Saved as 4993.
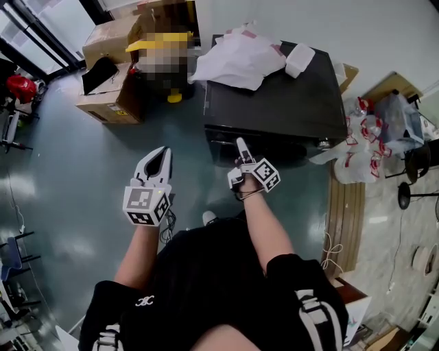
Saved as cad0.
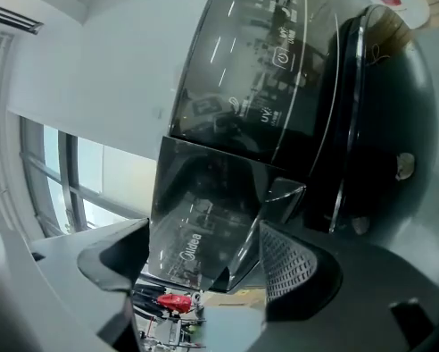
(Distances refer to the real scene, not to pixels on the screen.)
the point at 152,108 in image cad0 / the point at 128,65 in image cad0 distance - 17 in.
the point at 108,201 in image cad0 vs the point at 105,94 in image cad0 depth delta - 29 in.
